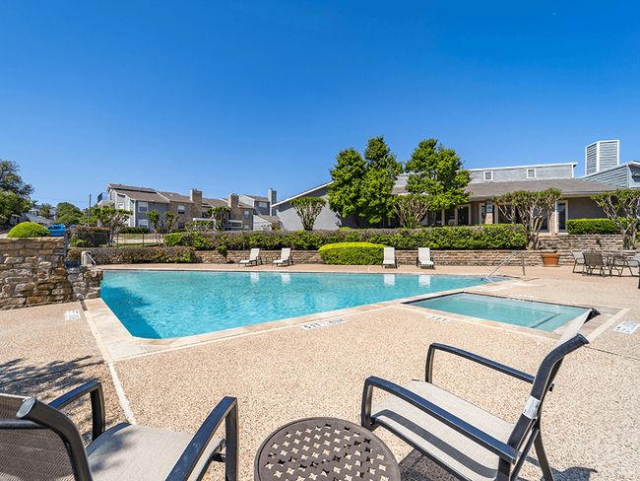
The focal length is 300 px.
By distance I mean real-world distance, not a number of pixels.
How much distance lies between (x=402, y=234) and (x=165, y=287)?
517 inches

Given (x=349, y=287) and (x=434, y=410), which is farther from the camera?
(x=349, y=287)

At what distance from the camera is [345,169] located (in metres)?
23.8

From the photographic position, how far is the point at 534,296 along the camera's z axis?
8.09 metres

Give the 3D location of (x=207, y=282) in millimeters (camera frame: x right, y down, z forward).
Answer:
(-5027, 1866, 13484)

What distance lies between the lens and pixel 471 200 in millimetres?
22750

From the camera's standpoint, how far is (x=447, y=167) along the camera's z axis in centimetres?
2184

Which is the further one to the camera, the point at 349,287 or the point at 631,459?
the point at 349,287

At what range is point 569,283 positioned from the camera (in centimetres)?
1027

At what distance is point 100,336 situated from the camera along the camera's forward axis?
479cm

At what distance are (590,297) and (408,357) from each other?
276 inches

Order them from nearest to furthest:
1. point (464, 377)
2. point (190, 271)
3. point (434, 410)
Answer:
point (434, 410) → point (464, 377) → point (190, 271)

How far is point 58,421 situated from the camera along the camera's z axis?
35.9 inches

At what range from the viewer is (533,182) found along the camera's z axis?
2550 centimetres

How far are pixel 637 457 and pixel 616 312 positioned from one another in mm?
5549

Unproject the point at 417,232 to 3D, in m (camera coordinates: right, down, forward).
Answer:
(5.88, -0.50, 18.16)

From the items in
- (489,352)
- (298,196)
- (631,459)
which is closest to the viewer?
(631,459)

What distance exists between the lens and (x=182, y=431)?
247 cm

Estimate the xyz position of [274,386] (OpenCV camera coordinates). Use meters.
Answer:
(-0.49, 1.56, 3.22)

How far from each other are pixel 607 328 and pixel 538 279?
7.07 metres

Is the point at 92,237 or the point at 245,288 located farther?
the point at 92,237

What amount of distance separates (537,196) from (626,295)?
33.0 feet

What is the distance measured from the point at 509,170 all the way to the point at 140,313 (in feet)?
108
